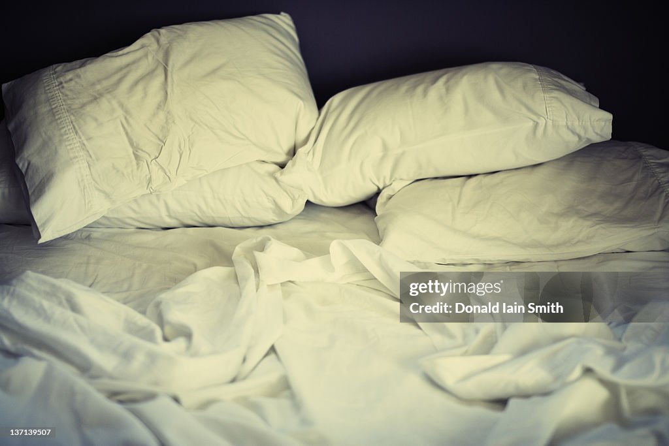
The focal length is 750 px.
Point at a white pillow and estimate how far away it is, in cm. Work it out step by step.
Pixel: (442, 129)
Endpoints: (279, 174), (597, 102)
Size in the image = √((597 - 279)² + (174 - 102)²) = 326 px
Real size ≈ 66.0 cm
Depth = focal length · real size / size in the image = 750 · 66.0 / 326 = 151.8 cm
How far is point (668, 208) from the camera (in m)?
1.429
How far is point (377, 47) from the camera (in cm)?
184.1
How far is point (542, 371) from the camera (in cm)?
112.4
